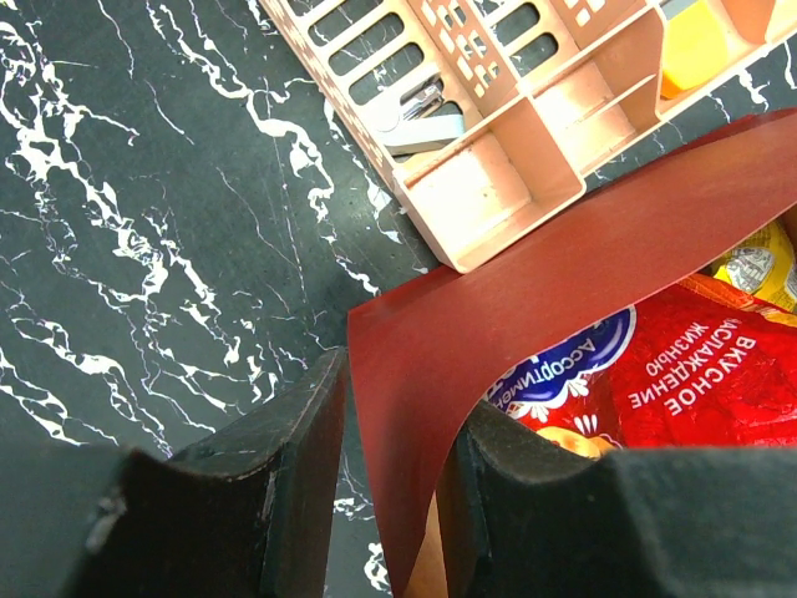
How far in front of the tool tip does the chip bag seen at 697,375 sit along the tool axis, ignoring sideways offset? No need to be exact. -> 0.04 m or so.
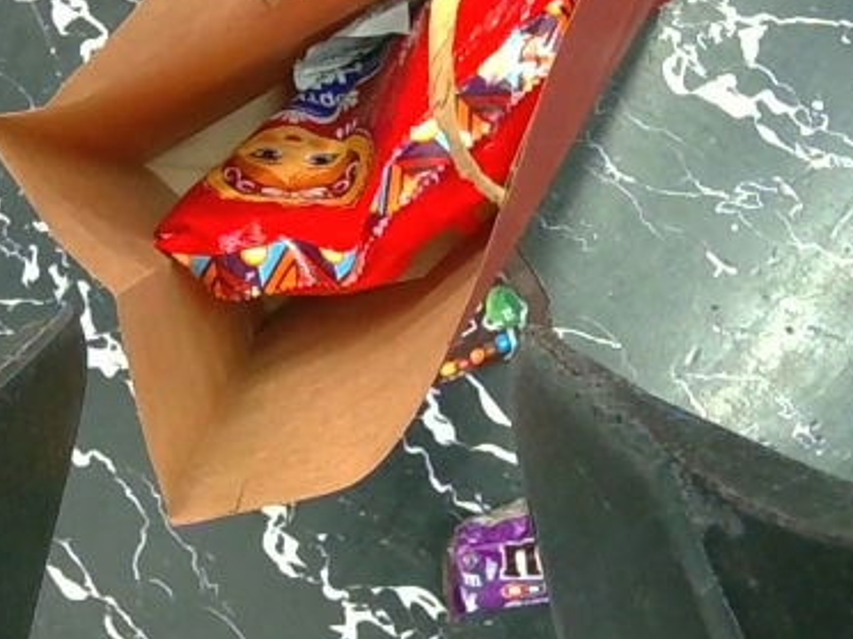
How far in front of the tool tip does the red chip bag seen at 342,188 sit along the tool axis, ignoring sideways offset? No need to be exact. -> 0.13 m or so.
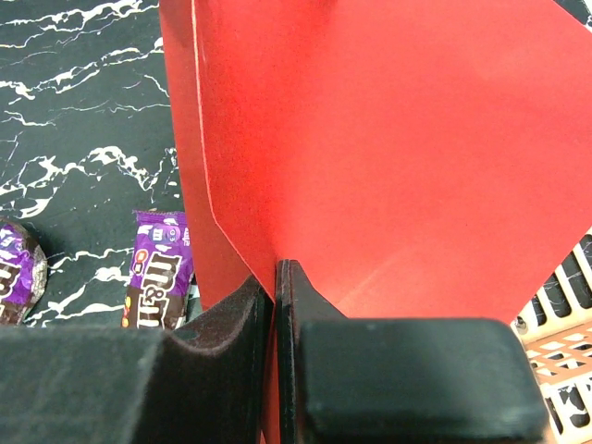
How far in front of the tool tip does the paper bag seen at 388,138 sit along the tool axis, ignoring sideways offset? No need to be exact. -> 0.08 m or so.
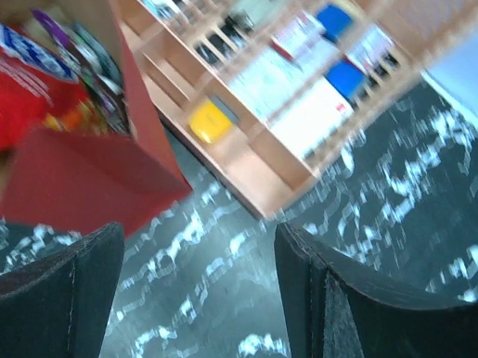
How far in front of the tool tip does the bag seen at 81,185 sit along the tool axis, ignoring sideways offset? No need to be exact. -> 0.08 m or so.
